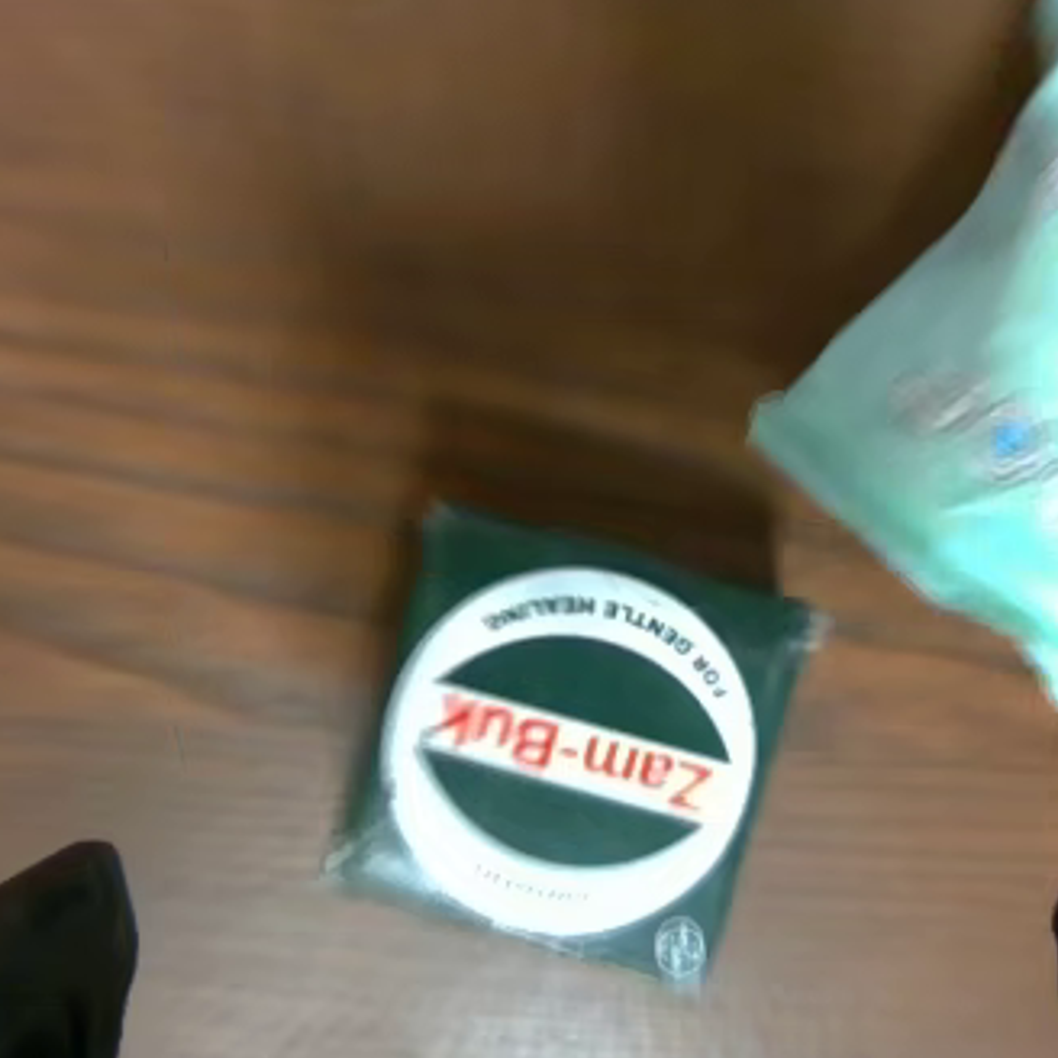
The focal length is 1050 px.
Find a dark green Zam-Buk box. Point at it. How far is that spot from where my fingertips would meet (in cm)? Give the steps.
Where the fingertips would meet: pixel (573, 905), depth ≈ 9.5 cm
Dark green Zam-Buk box: pixel (553, 811), depth ≈ 16.1 cm
Forward = object depth - fingertip depth = 16.1 - 9.5 = 6.6 cm
Right of the fingertips ≈ -0.4 cm
Down from the fingertips ≈ 0.9 cm
Straight-line distance = sqrt(forward^2 + right^2 + down^2) = sqrt(6.6^2 + (-0.4)^2 + 0.9^2) = 6.7 cm
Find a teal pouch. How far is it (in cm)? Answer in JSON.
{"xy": [1024, 424], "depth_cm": 15.6}
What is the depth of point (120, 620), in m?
0.18
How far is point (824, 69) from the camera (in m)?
0.19
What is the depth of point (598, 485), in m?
0.18
